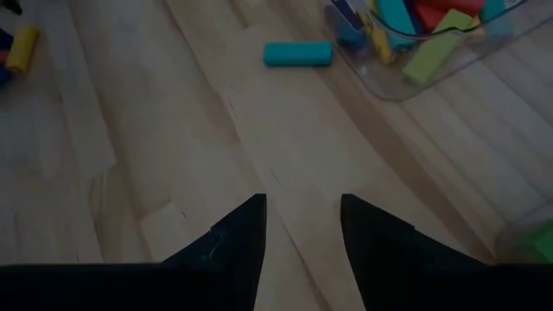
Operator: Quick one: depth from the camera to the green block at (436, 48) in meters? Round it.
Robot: Close to 0.27m.
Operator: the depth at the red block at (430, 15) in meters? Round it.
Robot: It's 0.29m away.
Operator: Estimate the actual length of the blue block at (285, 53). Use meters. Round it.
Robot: Looks like 0.08m.
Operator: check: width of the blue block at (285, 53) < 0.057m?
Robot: yes
